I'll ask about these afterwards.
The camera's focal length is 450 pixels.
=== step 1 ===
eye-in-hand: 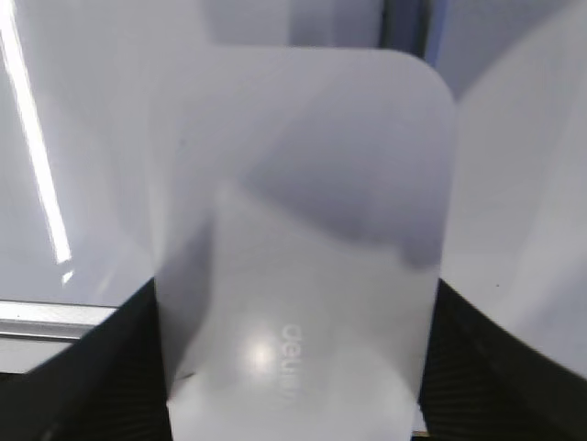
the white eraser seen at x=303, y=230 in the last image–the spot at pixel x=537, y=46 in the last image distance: 99 mm
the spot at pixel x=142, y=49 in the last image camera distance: 143 mm
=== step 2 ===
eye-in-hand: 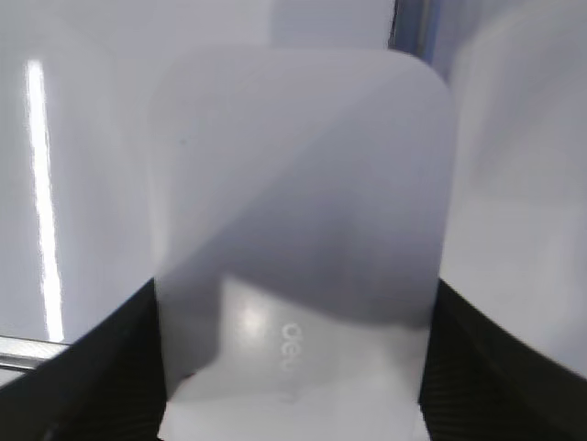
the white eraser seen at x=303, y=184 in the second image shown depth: 90 mm
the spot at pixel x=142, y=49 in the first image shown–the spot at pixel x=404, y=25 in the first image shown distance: 81 mm
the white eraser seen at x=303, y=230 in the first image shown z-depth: 92 mm
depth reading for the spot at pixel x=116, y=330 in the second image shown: 88 mm
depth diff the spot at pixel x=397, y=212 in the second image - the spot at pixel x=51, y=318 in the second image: -149 mm
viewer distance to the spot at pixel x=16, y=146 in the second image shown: 213 mm
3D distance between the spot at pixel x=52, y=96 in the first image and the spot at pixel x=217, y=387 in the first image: 112 mm
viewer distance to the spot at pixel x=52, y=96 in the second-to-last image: 152 mm
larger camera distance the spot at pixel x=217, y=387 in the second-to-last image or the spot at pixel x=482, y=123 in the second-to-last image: The spot at pixel x=482, y=123 in the second-to-last image
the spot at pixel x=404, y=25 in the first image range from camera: 135 mm
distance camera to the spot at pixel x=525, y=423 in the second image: 62 mm
